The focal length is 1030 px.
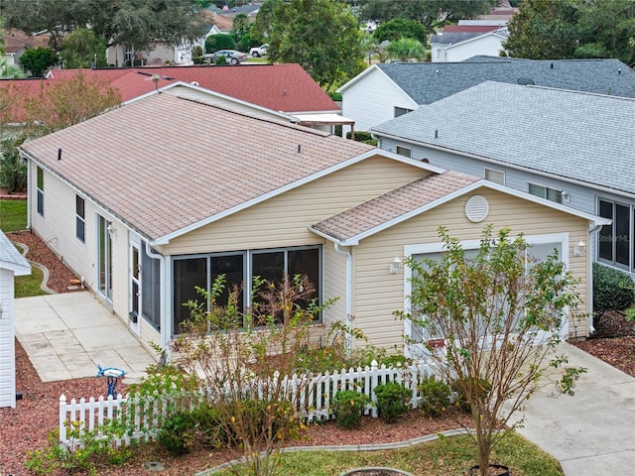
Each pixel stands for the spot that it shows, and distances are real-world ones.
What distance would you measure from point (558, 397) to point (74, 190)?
44.1 ft

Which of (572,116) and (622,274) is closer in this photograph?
(622,274)

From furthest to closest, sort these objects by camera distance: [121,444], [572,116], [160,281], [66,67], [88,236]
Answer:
[66,67] > [572,116] > [88,236] > [160,281] > [121,444]

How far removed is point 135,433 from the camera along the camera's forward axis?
47.4 feet

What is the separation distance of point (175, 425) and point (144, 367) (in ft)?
15.7

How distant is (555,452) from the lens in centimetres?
1462

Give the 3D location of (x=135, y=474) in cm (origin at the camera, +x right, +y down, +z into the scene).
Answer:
(-242, 315, 1367)

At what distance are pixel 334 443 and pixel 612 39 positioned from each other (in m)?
48.6

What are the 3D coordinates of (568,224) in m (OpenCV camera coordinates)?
(4.84, -0.26, 19.84)

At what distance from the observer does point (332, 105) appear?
4900 cm

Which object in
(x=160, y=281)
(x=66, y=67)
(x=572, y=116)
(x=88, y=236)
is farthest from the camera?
(x=66, y=67)

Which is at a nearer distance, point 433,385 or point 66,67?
point 433,385

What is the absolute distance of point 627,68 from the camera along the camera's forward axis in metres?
45.9

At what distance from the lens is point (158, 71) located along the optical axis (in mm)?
47750

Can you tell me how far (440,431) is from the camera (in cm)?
1525

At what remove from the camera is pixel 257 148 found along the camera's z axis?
22.6m

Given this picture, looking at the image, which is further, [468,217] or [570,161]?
[570,161]

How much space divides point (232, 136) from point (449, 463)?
12.2 metres

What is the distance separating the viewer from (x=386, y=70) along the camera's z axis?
1841 inches

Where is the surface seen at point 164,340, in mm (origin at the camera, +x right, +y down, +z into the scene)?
(-2773, 1858, 18594)

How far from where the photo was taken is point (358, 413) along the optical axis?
15.4 metres

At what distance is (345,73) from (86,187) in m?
43.6

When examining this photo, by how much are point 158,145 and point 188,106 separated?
4.22 m
